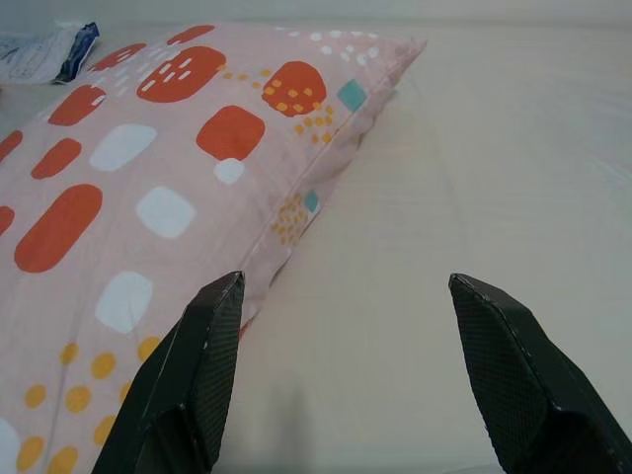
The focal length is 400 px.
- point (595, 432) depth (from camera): 0.062 meters
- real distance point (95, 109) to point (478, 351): 0.384 meters
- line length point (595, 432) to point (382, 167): 0.453 meters
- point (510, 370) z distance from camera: 0.078 meters
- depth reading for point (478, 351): 0.095 meters
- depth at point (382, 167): 0.499 meters
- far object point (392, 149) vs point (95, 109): point (392, 149)
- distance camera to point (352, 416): 0.320 meters
